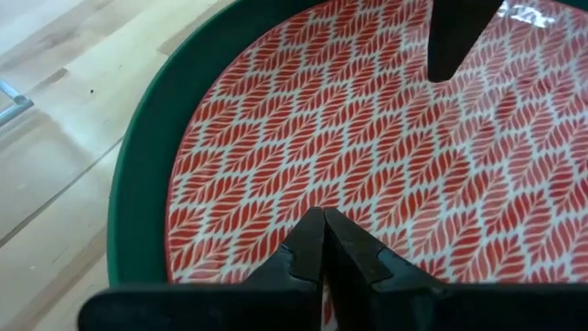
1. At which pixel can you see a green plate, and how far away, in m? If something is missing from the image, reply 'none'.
(138, 184), 0.120 m
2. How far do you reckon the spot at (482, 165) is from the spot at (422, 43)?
0.068 m
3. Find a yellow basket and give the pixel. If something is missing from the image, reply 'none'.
none
